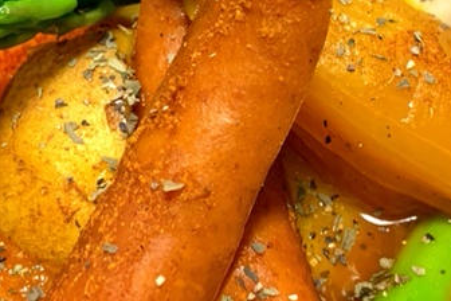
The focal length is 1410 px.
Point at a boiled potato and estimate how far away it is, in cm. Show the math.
Position in the image: (59, 140)
Opposite edges: (16, 245), (102, 30)
Apparent size = sqrt((102 - 16)**2 + (245 - 30)**2) = 232 px
True size ~ 4.2 cm
Distance = focal length * true size / apparent size = 1410 * 4.2 / 232 = 25.5 cm
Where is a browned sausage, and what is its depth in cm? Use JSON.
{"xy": [180, 187], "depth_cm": 22.4}
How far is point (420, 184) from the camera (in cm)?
25.2
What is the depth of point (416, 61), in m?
0.254
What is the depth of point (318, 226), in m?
0.254
